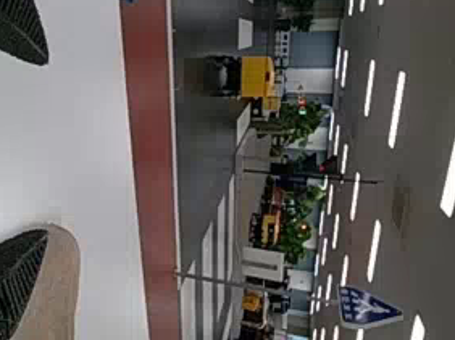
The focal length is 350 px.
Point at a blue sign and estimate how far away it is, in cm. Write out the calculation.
Pixel: (368, 313)
Endpoints: (339, 307), (394, 307)
Span in pixels = 394 - 339 = 55 px
Real span ≈ 44.4 cm
Distance from the camera = focal length · real span / span in pixels = 350 · 44.4 / 55 = 282.5 cm
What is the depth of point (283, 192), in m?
13.540
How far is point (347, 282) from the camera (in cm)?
860.2
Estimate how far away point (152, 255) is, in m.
3.168
